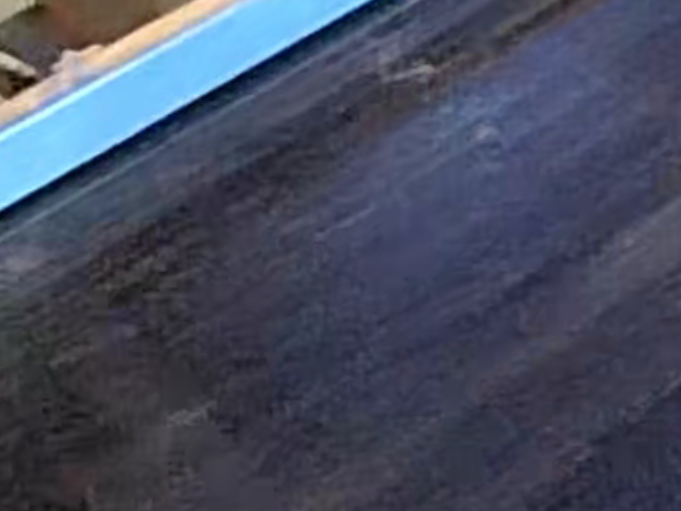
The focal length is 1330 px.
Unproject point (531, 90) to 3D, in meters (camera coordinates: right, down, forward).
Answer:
(0.134, -0.117, 0.954)

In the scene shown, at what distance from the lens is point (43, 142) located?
0.909 m

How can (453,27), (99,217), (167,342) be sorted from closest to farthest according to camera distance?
1. (167,342)
2. (99,217)
3. (453,27)

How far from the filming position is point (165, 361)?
2.653 feet

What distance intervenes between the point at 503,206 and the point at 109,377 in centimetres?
27.7

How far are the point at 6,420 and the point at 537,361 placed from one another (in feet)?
1.043

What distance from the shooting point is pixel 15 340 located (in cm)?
83.3

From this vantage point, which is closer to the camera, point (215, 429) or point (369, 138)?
point (215, 429)

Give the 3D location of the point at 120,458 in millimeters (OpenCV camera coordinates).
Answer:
(-127, 118, 763)

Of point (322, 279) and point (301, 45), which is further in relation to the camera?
point (301, 45)

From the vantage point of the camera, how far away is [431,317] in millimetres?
812

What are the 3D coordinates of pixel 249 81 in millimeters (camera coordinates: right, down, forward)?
(-68, -129, 991)

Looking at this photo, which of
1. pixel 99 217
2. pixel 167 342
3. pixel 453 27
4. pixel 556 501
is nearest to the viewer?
pixel 556 501

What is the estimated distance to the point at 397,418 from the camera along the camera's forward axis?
763mm

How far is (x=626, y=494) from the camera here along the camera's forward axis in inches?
28.57

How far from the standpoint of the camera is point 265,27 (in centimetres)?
99.0

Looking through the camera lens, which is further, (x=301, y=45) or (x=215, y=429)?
(x=301, y=45)

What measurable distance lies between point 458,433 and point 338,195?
22.1cm

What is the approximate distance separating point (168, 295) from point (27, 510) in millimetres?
169

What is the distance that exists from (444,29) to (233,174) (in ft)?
0.668

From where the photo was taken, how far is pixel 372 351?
31.42 inches

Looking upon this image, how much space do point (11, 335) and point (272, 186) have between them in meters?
0.206

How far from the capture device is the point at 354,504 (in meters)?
0.730
